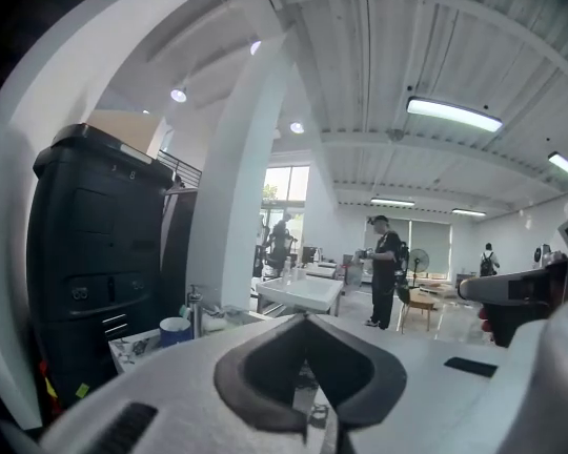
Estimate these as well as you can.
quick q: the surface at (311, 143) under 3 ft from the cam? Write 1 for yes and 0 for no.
0

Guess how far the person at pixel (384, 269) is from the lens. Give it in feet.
5.6 ft.

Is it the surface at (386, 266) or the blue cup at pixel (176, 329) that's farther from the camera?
The surface at (386, 266).

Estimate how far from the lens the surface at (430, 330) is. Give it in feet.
5.2 ft.

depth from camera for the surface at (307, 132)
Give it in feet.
6.8 ft.

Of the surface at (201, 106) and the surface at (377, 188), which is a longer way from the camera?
The surface at (201, 106).

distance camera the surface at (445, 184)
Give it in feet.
8.6 ft.

